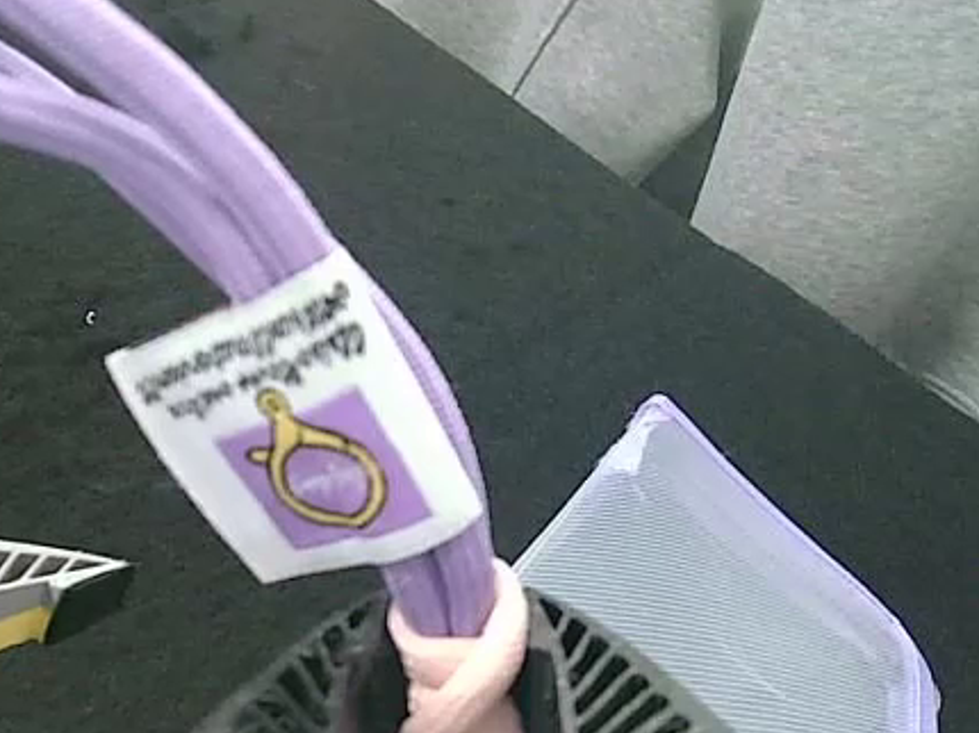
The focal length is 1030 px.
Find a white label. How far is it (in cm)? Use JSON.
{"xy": [283, 406], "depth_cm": 9.9}
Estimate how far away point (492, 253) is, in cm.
41.6
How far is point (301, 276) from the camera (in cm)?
9.5
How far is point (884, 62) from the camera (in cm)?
53.5
